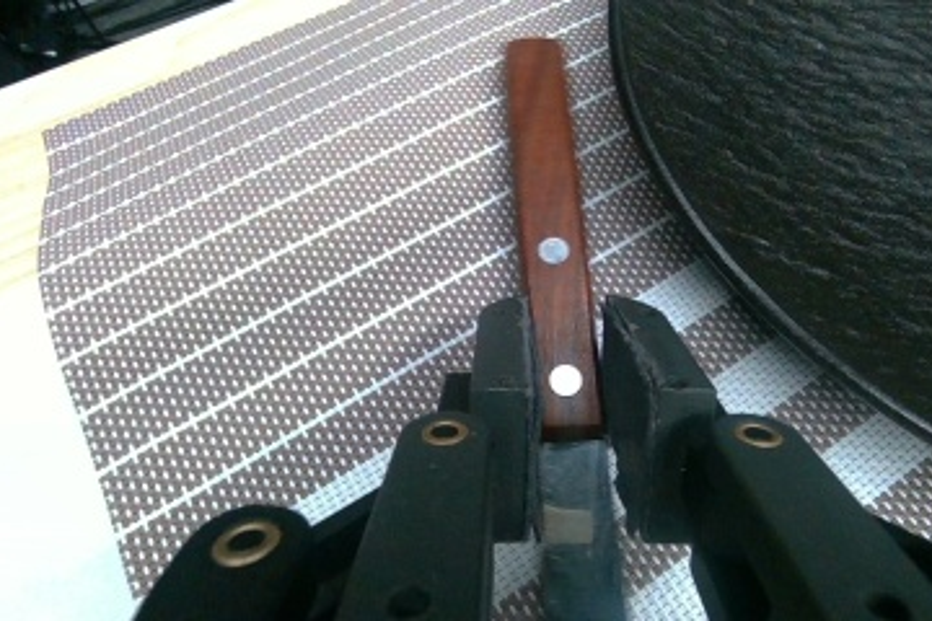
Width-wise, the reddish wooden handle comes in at 1.1cm.
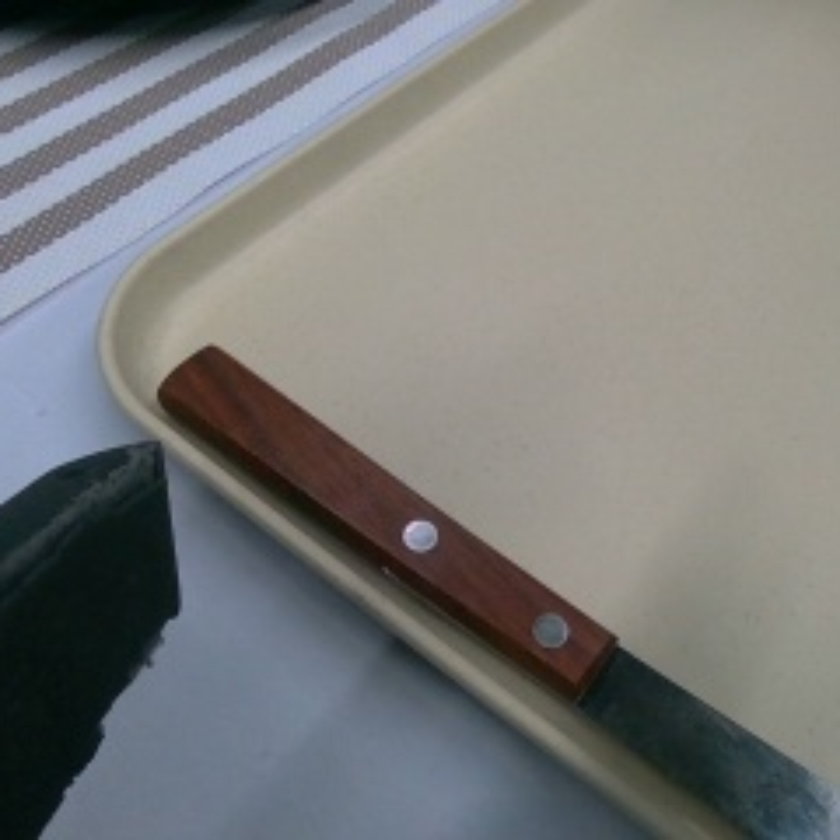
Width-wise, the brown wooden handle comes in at 1.5cm.
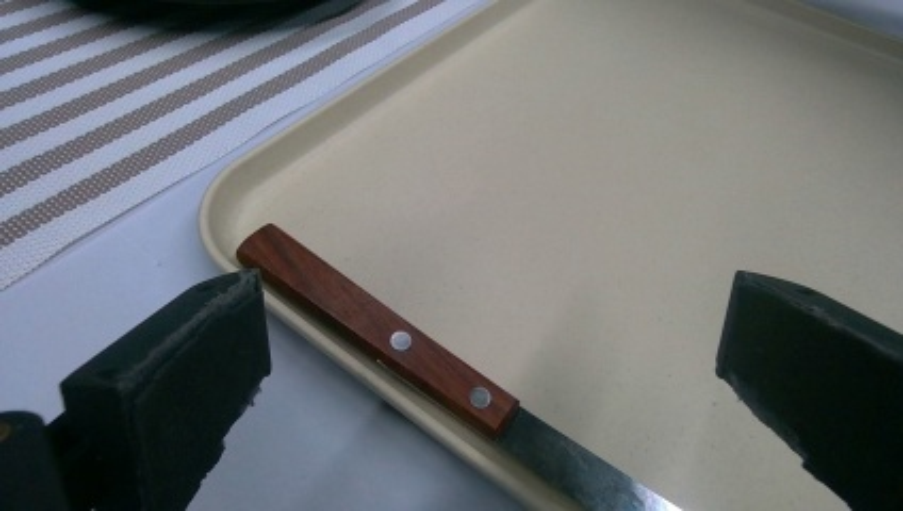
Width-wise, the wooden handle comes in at 1.4cm.
